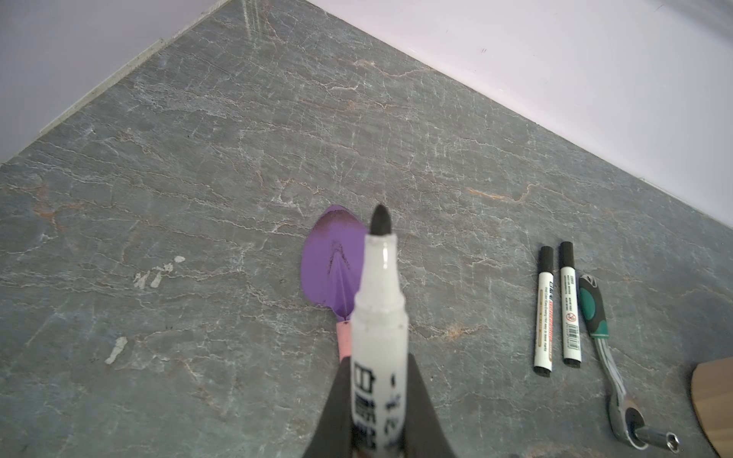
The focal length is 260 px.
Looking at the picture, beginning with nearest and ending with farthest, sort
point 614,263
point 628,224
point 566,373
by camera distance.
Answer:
point 566,373 → point 614,263 → point 628,224

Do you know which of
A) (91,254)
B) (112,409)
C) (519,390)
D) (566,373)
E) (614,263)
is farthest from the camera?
(614,263)

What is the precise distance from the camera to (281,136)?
0.963 feet

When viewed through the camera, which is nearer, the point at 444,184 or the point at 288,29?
the point at 444,184

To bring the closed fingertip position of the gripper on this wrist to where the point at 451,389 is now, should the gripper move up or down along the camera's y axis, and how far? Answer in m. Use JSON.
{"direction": "down", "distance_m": 0.086}

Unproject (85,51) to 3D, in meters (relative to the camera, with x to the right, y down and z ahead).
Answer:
(-0.294, -0.168, 0.266)

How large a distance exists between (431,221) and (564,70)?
0.327m

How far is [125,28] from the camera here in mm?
291

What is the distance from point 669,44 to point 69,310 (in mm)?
688

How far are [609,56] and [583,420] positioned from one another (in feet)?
1.436

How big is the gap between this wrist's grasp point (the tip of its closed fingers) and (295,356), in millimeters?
138

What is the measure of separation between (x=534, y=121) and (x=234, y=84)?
1.532 feet

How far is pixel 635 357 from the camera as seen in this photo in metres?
0.294

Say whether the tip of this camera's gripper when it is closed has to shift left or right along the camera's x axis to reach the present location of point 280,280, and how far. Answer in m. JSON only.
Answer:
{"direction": "left", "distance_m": 0.080}

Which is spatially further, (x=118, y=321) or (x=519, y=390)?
(x=519, y=390)

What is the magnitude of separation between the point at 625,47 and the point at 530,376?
1.401ft

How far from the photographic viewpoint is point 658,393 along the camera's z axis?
28.4 cm

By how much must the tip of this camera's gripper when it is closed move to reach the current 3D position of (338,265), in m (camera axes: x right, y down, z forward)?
(-0.027, -0.018, 0.127)

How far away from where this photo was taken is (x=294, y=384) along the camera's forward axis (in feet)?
0.661

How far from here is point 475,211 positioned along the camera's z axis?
0.320 metres

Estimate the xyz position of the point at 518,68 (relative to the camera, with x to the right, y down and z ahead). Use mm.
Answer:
(236, -234, 410)

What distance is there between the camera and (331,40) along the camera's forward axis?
0.386m

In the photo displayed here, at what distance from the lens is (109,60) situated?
28.0cm

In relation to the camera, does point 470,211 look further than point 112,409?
Yes

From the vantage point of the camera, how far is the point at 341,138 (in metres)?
0.314

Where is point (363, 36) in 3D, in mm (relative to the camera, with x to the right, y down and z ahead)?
(-11, -280, 409)

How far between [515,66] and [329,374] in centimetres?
48.1
